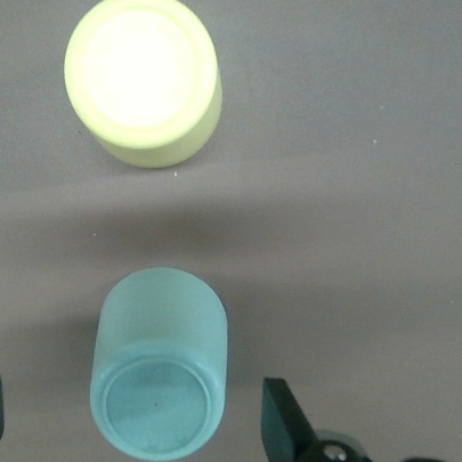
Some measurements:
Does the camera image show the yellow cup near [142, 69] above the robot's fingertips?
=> yes
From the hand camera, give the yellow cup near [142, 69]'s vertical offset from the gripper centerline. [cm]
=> up: 11.7 cm
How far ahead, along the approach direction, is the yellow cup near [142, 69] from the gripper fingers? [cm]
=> about 0.9 cm
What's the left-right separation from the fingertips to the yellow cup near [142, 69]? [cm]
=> right: 0.2 cm
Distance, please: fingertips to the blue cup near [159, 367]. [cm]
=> about 1.7 cm
